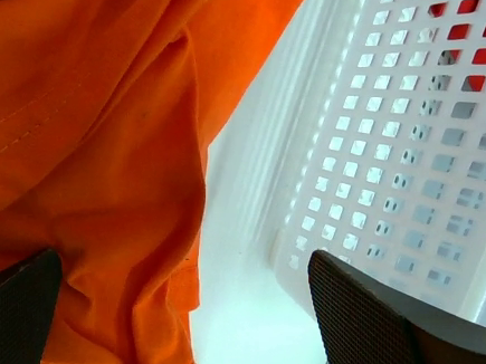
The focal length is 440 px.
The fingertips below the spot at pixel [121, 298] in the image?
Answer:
No.
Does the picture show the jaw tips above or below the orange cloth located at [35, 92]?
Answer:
The jaw tips appear below the orange cloth located at [35, 92] in the picture.
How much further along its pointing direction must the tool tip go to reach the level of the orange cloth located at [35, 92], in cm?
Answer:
2.5 cm in the pointing direction.
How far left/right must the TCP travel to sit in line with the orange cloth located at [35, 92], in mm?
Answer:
Roughly 43 mm to the left for the orange cloth located at [35, 92].
